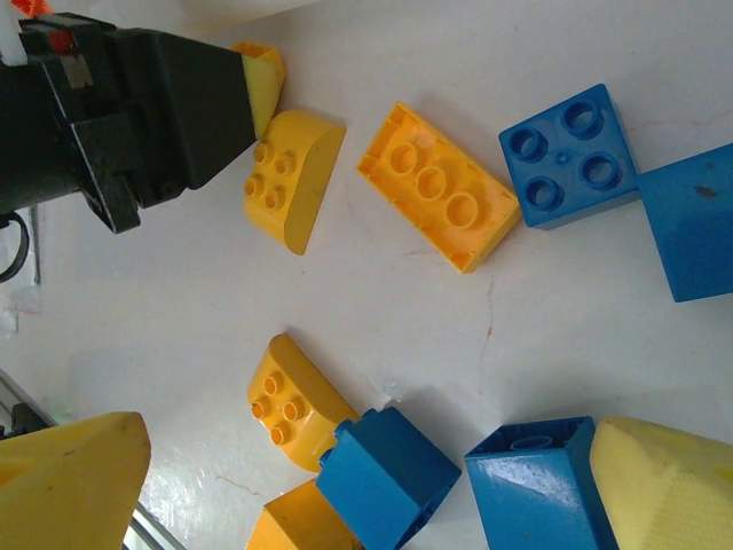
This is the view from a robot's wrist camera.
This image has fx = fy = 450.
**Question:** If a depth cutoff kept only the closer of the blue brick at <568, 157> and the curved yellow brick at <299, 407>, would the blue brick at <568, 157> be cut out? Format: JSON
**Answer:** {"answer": "no"}

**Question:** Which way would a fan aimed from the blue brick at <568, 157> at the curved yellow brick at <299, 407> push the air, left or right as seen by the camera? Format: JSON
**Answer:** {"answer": "left"}

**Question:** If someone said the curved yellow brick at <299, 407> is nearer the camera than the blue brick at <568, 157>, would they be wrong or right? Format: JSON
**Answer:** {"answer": "wrong"}

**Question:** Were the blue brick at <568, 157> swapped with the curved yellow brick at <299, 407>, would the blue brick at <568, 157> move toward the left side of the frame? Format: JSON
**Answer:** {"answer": "yes"}

